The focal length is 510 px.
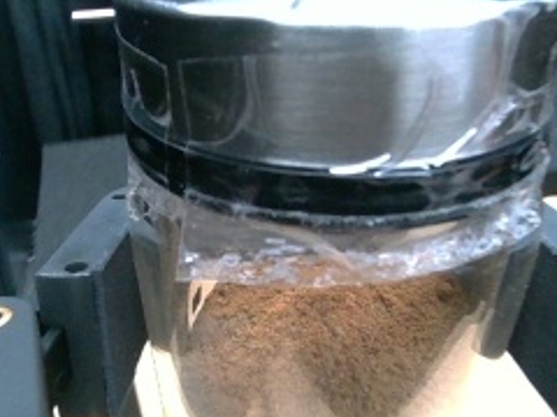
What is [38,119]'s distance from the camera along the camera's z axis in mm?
1864

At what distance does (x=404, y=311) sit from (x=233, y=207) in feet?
0.083

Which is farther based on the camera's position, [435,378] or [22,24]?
[22,24]

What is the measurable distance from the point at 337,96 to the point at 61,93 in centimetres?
203.5

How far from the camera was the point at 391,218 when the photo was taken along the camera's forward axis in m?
0.059

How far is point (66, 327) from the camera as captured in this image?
74 mm

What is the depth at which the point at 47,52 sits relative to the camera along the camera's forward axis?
70.60 inches

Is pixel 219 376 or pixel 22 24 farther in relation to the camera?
pixel 22 24

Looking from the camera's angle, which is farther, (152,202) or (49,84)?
(49,84)

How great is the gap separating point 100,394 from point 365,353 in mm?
41

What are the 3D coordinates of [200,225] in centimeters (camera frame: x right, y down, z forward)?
(-1.0, 0.2, 6.3)

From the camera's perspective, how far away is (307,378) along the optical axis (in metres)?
0.068

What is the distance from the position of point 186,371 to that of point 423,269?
0.124 feet

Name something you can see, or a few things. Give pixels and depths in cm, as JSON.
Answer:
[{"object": "jar", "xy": [340, 198], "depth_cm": 5.8}]

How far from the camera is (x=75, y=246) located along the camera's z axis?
0.078m

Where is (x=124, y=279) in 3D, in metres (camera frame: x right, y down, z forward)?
(-0.025, 0.011, 0.080)

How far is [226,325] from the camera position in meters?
0.067

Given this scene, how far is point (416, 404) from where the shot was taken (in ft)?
0.239
